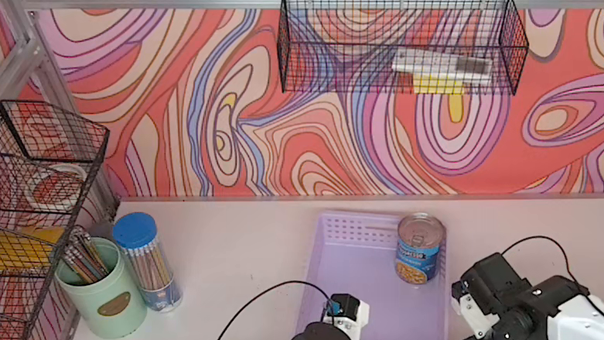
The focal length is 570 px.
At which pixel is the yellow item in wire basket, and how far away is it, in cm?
(3, 251), 72.8 cm
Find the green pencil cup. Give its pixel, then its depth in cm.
(91, 273), 93.4 cm
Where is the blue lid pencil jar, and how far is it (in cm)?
(136, 234), 91.1 cm
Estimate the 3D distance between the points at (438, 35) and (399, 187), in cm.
35.5
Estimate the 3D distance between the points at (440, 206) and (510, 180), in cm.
16.2
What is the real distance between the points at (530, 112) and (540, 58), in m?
0.118
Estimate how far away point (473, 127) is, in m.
1.141
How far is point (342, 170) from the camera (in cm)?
121.7
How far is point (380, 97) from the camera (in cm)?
108.4
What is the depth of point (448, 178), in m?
1.242
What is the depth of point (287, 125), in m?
1.121
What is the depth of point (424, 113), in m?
1.112
